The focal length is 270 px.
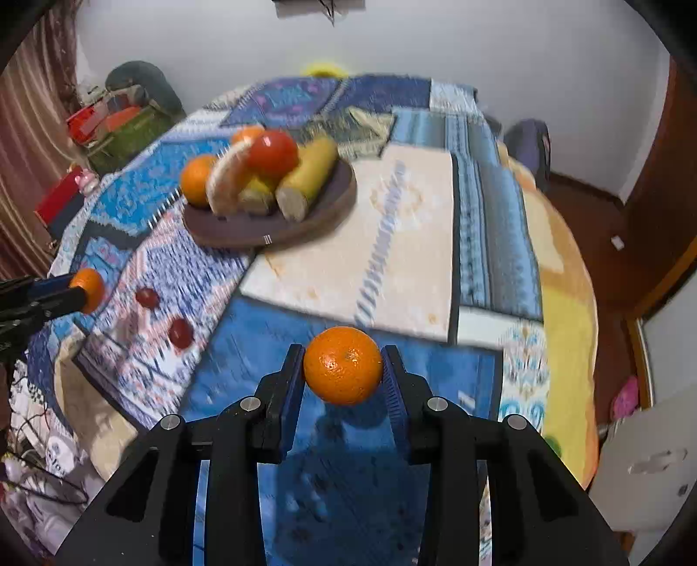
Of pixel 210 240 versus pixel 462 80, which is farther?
pixel 462 80

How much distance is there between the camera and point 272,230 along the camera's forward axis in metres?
0.24

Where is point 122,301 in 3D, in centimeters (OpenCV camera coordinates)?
(-23.5, 1.3, 21.9)

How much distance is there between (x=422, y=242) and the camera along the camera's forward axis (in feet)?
0.75

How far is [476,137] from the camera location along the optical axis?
35.4 cm

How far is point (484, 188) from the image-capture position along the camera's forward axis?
258mm

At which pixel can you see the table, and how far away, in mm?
(405,244), 228 mm

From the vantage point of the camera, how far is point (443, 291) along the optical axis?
0.20 m

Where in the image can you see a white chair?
(644, 469)

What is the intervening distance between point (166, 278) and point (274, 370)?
0.514ft

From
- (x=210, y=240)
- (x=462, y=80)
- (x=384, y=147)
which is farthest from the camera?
(x=462, y=80)

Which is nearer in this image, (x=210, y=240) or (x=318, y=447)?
(x=318, y=447)

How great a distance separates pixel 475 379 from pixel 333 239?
0.537 feet

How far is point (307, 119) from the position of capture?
434 millimetres

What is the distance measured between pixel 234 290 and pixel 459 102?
1.677ft

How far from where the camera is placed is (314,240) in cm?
23.8

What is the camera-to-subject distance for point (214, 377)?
0.557 feet

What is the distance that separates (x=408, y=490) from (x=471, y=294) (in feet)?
0.49

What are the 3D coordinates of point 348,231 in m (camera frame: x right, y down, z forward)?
(0.007, -0.052, 0.243)
